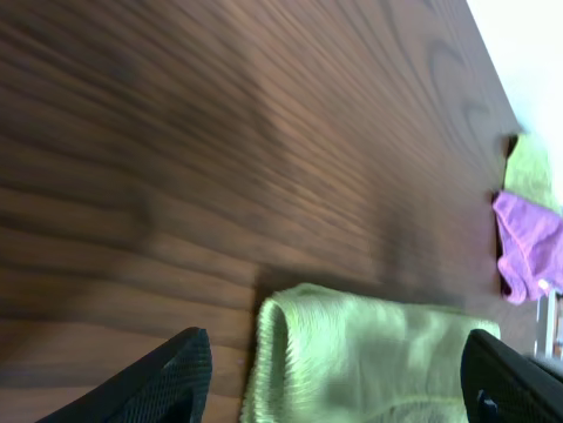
Sideways distance, fingertips to the cloth seen at [359, 354] (cm)? Digits only. Use signs: + is right. Answer: +1.5
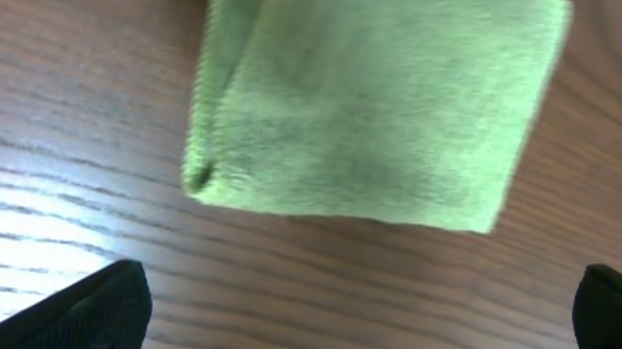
Sideways distance, fingertips to the cloth seen at [384, 37] (cm)? Digits only. Positive means right. Answer: +1.1
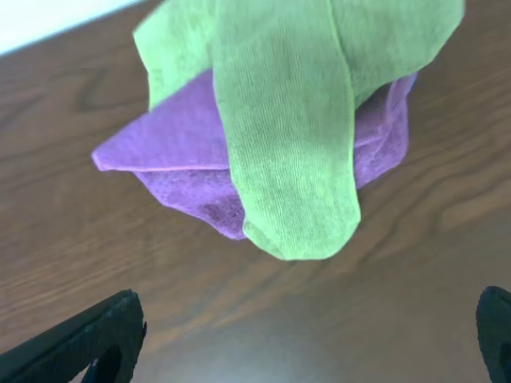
Sideways distance, fingertips to the cloth seen at [168, 148] (cm)? Digits only. Use signs: + is right. Answer: -11.9
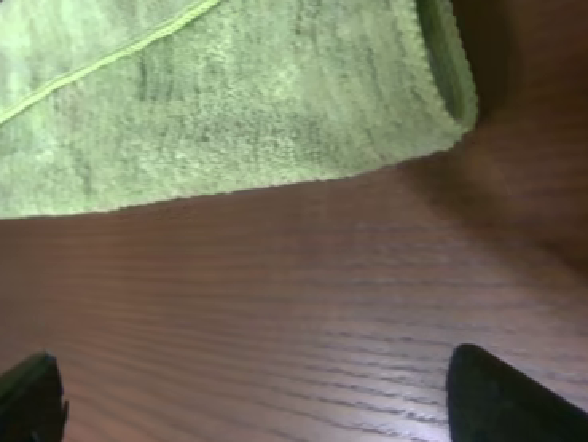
Sideways distance, fingertips to the cloth seen at [219, 56] (cm)? Digits only. Count right as positive. Answer: -0.9
